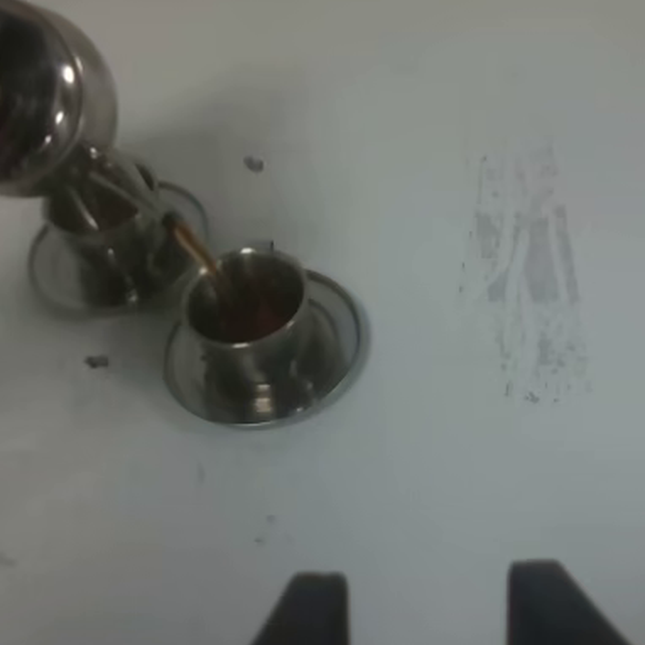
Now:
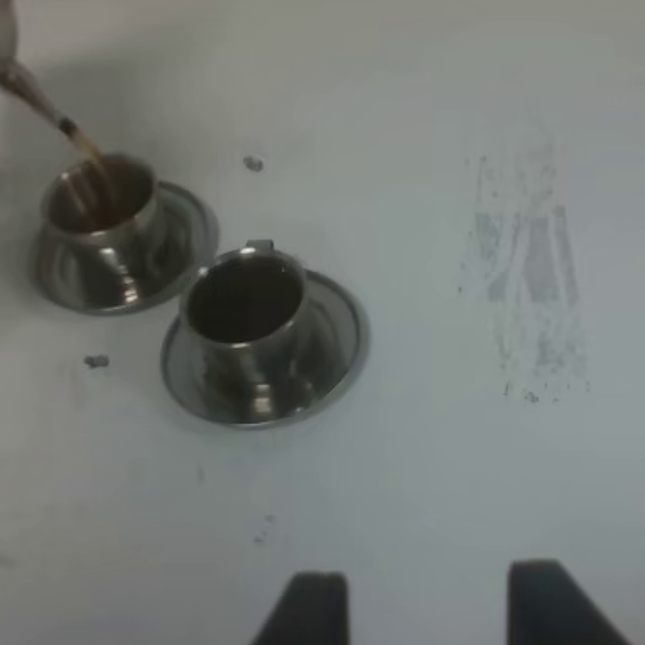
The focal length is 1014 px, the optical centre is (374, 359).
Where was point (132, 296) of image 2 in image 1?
[132, 296]
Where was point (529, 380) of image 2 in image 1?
[529, 380]
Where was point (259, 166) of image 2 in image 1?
[259, 166]
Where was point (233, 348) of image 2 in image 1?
[234, 348]
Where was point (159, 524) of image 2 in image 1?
[159, 524]
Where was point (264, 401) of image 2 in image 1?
[264, 401]
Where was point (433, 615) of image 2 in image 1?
[432, 615]
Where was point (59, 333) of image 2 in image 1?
[60, 333]
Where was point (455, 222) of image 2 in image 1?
[455, 222]
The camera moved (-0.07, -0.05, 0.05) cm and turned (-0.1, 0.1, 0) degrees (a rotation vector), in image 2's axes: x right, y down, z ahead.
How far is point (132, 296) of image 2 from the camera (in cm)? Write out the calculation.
Same point in image 1: (132, 296)
Lens distortion: small
Corrected for the turn = (132, 296) rotated by (0.1, -0.1, 0) degrees = (130, 294)
Shift in x = 130 - 132 = -2 px, too small to triangulate
Depth by eye: about 51.0 cm
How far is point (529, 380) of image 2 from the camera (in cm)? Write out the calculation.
Same point in image 1: (529, 380)
Lens distortion: small
Corrected for the turn = (529, 380) rotated by (0.1, -0.1, 0) degrees = (527, 378)
Shift in x = 527 - 529 = -2 px, too small to triangulate
Depth by eye: about 45.5 cm
